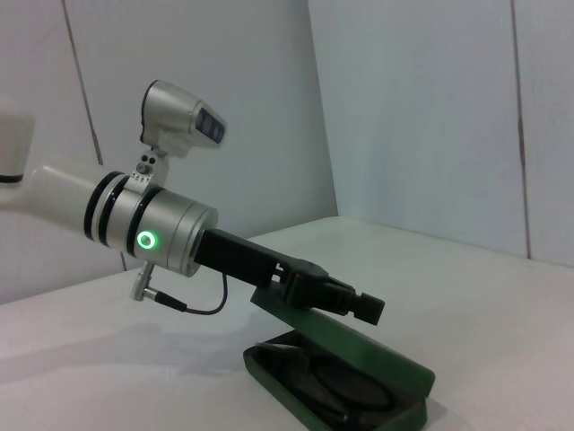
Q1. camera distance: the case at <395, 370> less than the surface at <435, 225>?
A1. Yep.

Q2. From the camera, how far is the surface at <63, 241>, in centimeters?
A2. 77.2cm.

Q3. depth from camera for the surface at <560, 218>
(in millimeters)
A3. 582mm.

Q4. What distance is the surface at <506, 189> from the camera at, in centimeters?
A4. 63.1cm.

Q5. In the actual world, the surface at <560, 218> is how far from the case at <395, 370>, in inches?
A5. 12.4in.

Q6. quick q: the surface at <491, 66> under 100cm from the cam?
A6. Yep.

